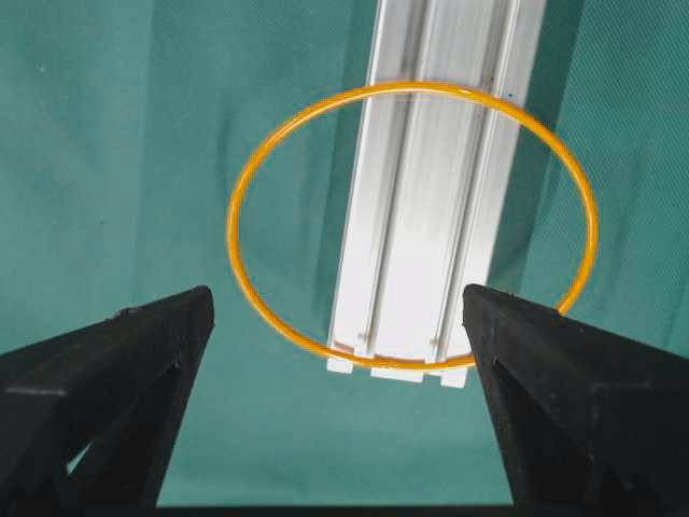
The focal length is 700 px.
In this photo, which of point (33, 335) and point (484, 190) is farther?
point (33, 335)

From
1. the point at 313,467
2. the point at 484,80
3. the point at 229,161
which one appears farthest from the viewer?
the point at 313,467

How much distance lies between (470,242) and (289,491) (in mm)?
171

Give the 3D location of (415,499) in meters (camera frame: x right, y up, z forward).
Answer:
(0.040, -0.121, 0.368)

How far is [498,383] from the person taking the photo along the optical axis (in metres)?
0.135

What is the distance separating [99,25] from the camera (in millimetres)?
281

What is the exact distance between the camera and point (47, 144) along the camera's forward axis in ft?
0.979

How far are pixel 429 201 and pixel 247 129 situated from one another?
84 millimetres

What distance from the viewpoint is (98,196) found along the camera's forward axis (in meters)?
0.307

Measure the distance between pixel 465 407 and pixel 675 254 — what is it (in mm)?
121

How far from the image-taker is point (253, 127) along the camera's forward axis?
0.297 metres

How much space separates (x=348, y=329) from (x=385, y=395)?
0.061 metres

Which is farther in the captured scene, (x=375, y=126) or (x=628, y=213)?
(x=628, y=213)

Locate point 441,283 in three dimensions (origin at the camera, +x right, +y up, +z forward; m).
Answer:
(0.043, -0.006, 0.293)

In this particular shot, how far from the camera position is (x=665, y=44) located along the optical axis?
28.4 centimetres

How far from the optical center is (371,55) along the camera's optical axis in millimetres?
262

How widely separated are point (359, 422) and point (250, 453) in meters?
0.058

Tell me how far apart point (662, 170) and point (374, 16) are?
0.141 metres

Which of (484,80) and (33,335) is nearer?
(484,80)

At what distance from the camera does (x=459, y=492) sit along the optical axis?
0.367 meters

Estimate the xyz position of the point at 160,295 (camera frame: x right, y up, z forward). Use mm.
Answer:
(-83, -12, 326)

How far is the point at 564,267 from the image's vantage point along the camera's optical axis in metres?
0.318

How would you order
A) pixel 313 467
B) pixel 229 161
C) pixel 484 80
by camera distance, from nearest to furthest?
pixel 484 80 → pixel 229 161 → pixel 313 467
